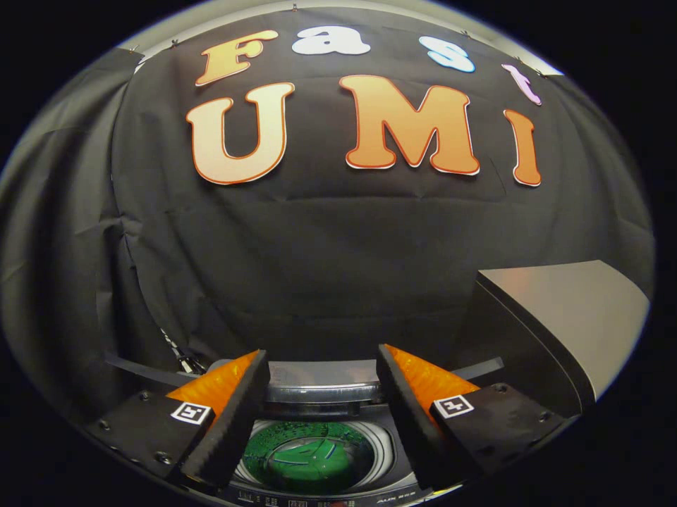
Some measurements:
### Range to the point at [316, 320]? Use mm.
It's roughly 653 mm from the lens.

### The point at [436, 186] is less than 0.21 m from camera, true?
No.

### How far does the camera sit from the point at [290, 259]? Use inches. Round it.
About 23 in from the camera.

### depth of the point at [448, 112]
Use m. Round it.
0.43 m, roughly.

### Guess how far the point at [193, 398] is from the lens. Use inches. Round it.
Close to 3 in.

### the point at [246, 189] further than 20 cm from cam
Yes.

